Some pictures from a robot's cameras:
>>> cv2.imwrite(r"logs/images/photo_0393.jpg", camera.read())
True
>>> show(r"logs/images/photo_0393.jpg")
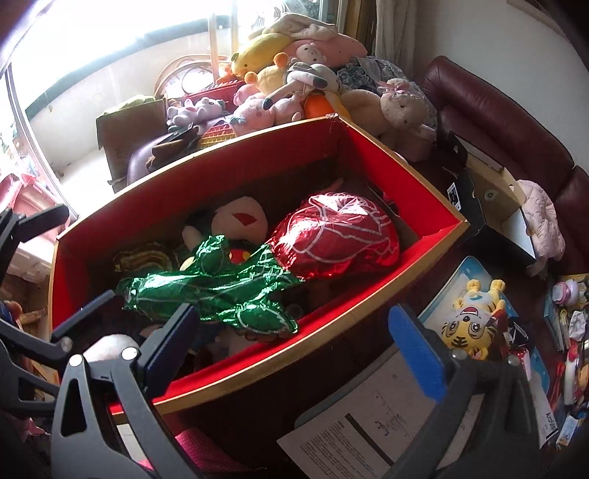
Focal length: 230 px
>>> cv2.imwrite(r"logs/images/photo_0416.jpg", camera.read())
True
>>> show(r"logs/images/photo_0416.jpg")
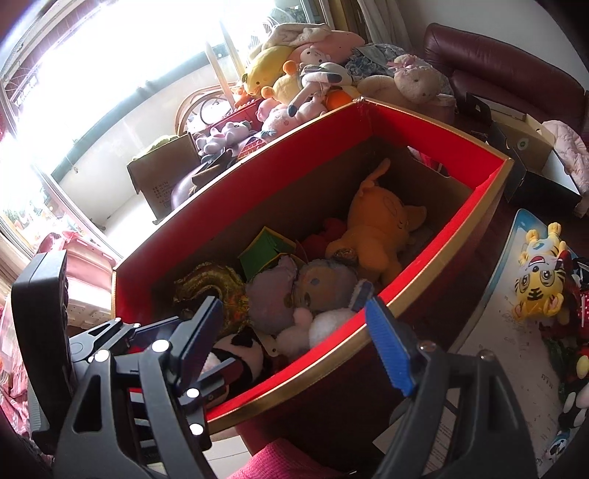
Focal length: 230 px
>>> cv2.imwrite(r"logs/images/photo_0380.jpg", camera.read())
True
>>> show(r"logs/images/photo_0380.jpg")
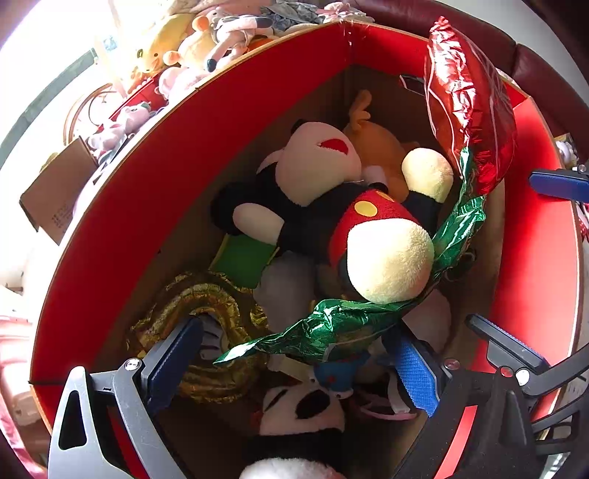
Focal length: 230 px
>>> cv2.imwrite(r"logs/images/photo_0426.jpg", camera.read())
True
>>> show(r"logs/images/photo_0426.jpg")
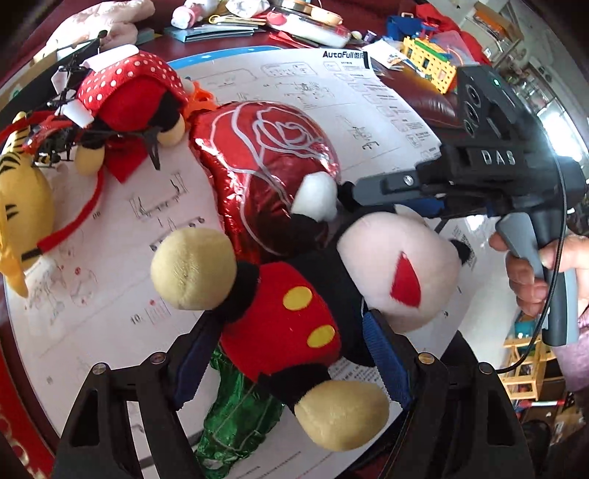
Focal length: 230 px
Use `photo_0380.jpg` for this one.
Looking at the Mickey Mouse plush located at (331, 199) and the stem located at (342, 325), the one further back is the Mickey Mouse plush.
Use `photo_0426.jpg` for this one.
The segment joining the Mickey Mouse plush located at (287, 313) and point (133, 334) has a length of 0.128 meters.
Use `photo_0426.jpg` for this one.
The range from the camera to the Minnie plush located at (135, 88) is 0.103 meters.
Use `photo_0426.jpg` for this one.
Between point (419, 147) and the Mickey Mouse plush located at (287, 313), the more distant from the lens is point (419, 147).
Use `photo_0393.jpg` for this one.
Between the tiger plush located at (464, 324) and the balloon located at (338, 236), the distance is 0.303 meters.
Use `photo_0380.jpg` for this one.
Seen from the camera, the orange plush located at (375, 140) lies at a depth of 0.228 meters.
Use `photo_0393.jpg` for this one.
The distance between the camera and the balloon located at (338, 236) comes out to 0.190 meters.
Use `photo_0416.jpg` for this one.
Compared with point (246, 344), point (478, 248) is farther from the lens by 0.091 meters.
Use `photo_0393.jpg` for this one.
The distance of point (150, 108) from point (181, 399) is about 1.056 meters.
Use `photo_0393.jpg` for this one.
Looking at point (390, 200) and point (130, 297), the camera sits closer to point (130, 297).
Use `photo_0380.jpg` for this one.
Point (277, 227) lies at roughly 0.143 meters from the camera.
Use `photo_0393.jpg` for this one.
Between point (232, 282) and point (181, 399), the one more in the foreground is point (181, 399).
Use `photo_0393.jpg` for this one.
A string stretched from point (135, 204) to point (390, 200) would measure 0.356 meters.
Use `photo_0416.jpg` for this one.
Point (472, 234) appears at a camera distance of 0.142 meters.
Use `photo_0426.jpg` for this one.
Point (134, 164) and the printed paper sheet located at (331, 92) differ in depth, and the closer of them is point (134, 164).
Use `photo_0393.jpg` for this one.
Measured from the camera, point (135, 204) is 0.244 meters away.
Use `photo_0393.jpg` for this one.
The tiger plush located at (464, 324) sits 0.284 meters from the camera.
